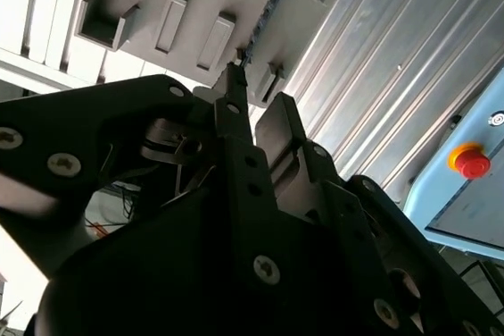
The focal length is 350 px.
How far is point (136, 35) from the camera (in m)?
0.34
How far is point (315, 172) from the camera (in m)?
0.12
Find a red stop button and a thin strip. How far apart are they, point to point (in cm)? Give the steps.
Red stop button: at (472, 162), depth ~ 34.9 cm
Thin strip: at (262, 21), depth ~ 33.1 cm
Difference in the image plane ~ 25.0 cm
Depth difference = 34.9 - 33.1 = 1.8 cm
Distance = sqrt(difference in the image plane**2 + depth difference**2) = sqrt(25.0**2 + 1.8**2) = 25.1 cm
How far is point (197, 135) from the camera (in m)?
0.11
